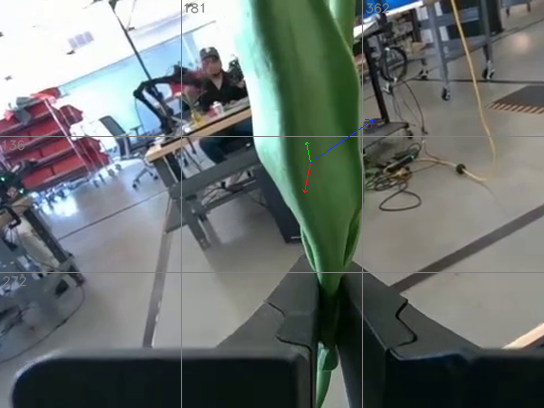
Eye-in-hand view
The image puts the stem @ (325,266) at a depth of 0.3 feet.
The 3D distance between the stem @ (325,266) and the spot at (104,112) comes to 19.9 feet.
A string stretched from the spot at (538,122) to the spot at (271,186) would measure 6.3 feet.
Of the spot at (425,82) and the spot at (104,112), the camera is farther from the spot at (104,112).
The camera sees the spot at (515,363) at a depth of 0.1 feet.
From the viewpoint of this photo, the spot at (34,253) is 9.2 feet away.
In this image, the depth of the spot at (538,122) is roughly 8.0 feet.
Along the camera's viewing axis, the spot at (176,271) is 8.8 feet out.
